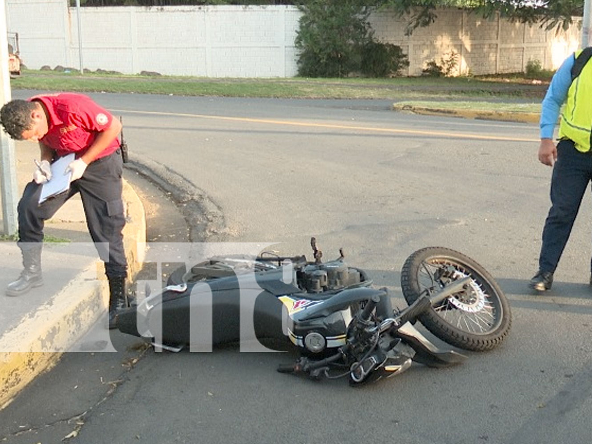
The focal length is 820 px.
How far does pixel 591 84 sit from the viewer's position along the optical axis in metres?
5.39

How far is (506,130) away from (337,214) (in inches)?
275

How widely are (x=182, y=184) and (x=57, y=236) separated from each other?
10.7ft

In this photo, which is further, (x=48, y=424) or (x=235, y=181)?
(x=235, y=181)

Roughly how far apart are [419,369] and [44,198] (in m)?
2.54

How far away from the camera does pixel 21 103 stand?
4.79 metres

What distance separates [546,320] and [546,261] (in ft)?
2.17

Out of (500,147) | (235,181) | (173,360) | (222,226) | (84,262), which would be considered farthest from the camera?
(500,147)

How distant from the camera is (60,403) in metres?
4.19

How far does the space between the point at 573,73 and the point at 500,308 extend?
5.73 ft

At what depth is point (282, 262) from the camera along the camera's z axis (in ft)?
17.0

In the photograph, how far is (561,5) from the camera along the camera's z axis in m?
25.5

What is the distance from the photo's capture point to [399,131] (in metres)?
14.1

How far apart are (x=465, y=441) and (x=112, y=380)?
1942 millimetres

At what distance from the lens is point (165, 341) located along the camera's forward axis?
4756 mm

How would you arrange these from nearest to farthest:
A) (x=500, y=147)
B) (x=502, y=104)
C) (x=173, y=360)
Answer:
(x=173, y=360) < (x=500, y=147) < (x=502, y=104)

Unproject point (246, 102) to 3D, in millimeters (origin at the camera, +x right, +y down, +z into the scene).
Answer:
(-1213, -2909, 19888)

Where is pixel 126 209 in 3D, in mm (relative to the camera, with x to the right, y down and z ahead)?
(-1615, -116, 7759)

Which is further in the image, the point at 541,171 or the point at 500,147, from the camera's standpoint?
the point at 500,147

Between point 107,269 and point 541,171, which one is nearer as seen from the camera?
point 107,269

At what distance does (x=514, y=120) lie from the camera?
16493mm

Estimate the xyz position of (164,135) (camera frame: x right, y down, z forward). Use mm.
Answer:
(-2267, -1497, 14058)

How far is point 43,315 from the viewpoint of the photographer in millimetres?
4837
